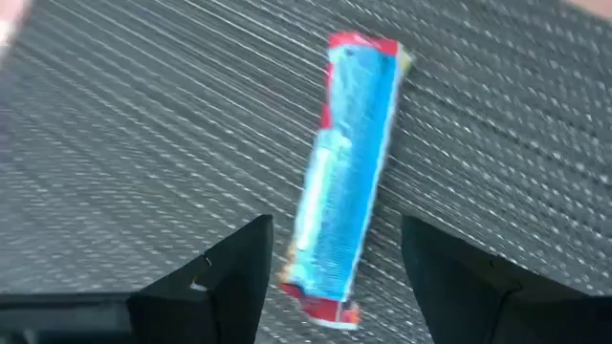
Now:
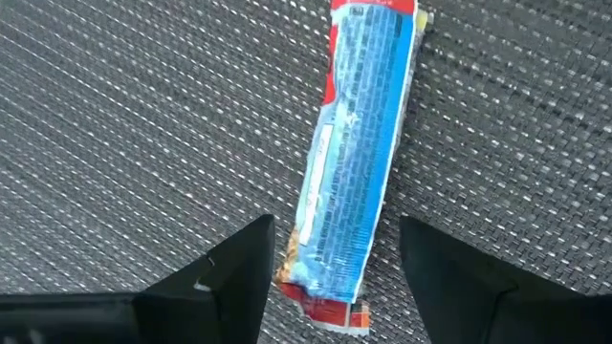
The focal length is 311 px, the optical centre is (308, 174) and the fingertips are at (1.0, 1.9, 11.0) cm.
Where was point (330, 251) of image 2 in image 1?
[324, 256]
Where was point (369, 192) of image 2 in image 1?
[359, 205]
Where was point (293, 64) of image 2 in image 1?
[294, 93]
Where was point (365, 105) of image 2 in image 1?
[356, 132]
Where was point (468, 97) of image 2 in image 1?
[443, 126]
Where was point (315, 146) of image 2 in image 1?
[312, 165]
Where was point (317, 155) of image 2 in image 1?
[315, 172]
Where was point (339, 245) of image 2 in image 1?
[333, 250]
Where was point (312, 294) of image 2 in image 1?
[309, 293]
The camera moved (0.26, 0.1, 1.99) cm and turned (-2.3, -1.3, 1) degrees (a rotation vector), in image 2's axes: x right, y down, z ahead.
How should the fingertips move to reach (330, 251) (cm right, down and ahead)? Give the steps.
In image 1: (324, 256)
Lens distortion: small
Corrected for the turn = (324, 256) rotated by (2.3, 1.3, -1) degrees = (332, 243)
Parallax in y = 243 - 251 = -8 px, too small to triangulate
Depth ≈ 11.6 cm
Right of the camera = (x - centre x) · depth / focal length = (330 - 308) · 11.6 / 311 = 0.8 cm
Down from the camera = (y - centre y) · depth / focal length = (251 - 174) · 11.6 / 311 = 2.9 cm
Offset = (right, down, depth) - fingertips = (0.8, 2.9, 11.6) - (1.0, 1.9, 11.0) = (-0.2, 1.0, 0.6) cm
If I closed now, would that point be between the fingertips? maybe
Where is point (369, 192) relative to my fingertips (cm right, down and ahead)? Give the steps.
In image 1: (359, 205)
Lens distortion: small
Corrected for the turn = (359, 205) rotated by (2.3, 1.3, -1) degrees = (367, 192)
Parallax in x = 367 - 369 = -2 px, too small to triangulate
Depth ≈ 11.3 cm
Right of the camera = (x - centre x) · depth / focal length = (369 - 308) · 11.3 / 311 = 2.2 cm
Down from the camera = (y - centre y) · depth / focal length = (192 - 174) · 11.3 / 311 = 0.7 cm
Offset = (right, down, depth) - fingertips = (2.2, 0.7, 11.3) - (1.0, 1.9, 11.0) = (1.2, -1.2, 0.3) cm
If I closed now, would that point be between the fingertips? maybe
